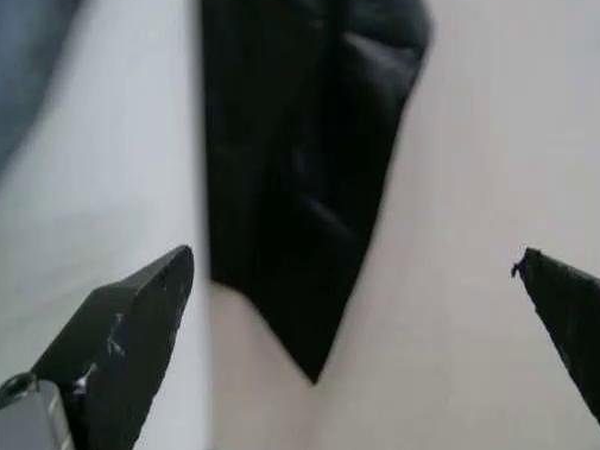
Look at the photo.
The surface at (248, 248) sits 17 inches from the camera.
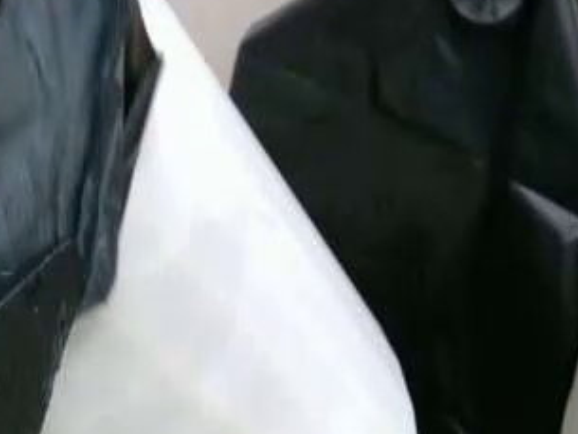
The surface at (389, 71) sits 17 inches from the camera.
